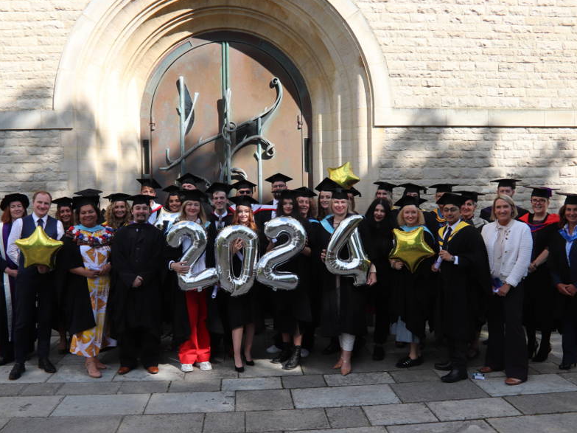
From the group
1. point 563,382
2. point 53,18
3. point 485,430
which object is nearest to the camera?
point 485,430

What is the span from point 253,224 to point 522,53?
6.04 m

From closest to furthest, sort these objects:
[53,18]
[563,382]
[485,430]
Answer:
[485,430] → [563,382] → [53,18]

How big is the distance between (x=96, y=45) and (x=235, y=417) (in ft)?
21.9

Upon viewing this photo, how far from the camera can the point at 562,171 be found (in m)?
9.15

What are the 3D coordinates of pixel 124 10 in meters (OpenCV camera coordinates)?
(-2.66, -3.32, 8.75)

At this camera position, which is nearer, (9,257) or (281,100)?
(9,257)

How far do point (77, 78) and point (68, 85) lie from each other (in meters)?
0.19

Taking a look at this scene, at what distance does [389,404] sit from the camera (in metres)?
4.69

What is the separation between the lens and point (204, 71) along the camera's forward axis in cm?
970

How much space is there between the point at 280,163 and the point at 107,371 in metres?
5.22

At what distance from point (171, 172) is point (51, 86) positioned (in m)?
2.37

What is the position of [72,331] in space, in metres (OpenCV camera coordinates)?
(-2.18, 1.16, 5.46)

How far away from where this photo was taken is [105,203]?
29.3 feet

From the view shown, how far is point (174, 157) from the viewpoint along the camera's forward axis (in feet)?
31.8

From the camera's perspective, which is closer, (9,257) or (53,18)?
(9,257)

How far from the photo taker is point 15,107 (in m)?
8.52

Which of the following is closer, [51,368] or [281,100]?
[51,368]

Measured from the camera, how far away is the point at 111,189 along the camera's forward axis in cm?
906

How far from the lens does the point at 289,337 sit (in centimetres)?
600

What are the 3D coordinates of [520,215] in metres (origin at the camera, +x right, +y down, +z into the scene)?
(2.96, -0.01, 6.90)

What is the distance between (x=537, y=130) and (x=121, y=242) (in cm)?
710

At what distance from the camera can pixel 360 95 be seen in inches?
354
